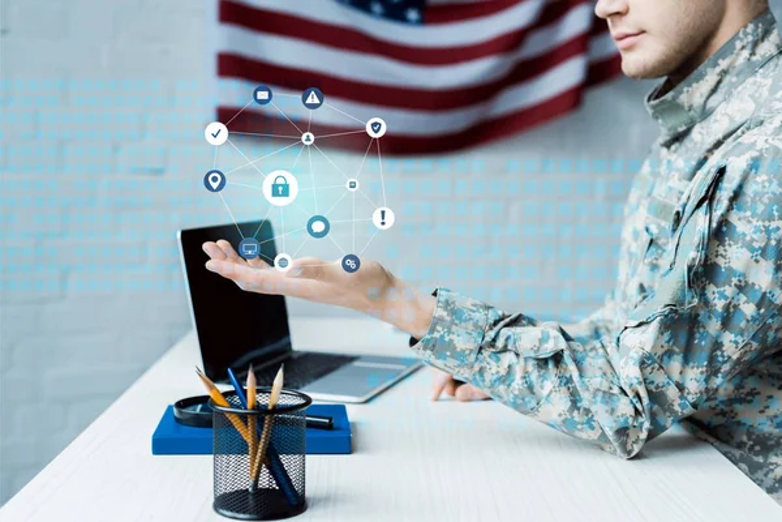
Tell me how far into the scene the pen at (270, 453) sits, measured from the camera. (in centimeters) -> Around 133.8 cm
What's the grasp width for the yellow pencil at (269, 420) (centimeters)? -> Around 0.7 cm
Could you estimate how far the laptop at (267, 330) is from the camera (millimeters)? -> Around 1942 mm
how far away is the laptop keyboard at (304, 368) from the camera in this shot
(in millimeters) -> Around 1882 mm
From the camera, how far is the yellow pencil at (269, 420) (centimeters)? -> Around 132.9 cm
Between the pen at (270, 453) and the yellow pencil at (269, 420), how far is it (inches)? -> Around 1.3 in
